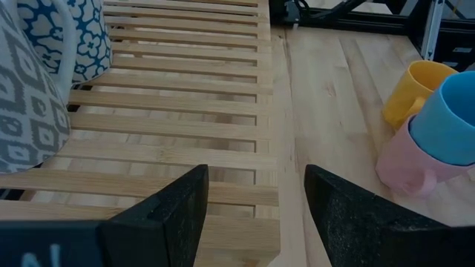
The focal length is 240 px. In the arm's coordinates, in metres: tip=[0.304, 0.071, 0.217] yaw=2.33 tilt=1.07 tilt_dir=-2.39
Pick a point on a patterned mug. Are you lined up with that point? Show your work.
Patterned mug: pixel (41, 25)
Going straight down, the gripper lands at: (254, 225)
Offset right in the picture ≈ -0.141 m
Offset up in the picture ≈ 0.099 m
Picture right, in the arm's axes = (cos(yaw), sin(yaw)) = (cos(2.33), sin(2.33)) = (-0.688, 0.725)
Picture up, in the arm's axes = (-sin(yaw), cos(yaw)) = (-0.725, -0.688)
Move = offset right × picture right + offset up × picture up = -0.141 × (-0.688, 0.725) + 0.099 × (-0.725, -0.688) = (0.025, -0.170) m
Goal = tip + move = (0.304, 0.071) + (0.025, -0.170) = (0.329, -0.099) m
Distance to move = √(0.025² + (-0.170)²) = 0.172 m
Lined up (within 0.02 m)? 0.172 ≥ 0.02, so no
